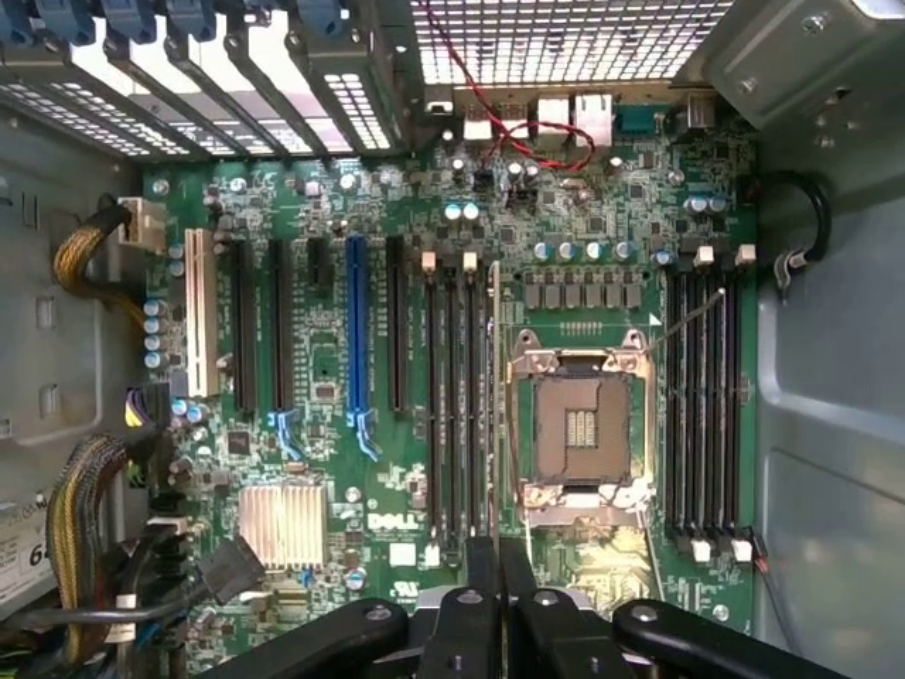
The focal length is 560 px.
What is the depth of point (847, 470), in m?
0.22
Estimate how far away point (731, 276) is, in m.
0.28
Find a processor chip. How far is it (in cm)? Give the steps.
Location: (580, 410)
Endpoints: (581, 376), (581, 484)
Size in pixels = 484 - 376 = 108 px
True size: about 5.6 cm
Depth = focal length * true size / size in pixels = 560 * 5.6 / 108 = 29.0 cm
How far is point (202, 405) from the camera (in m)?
0.30
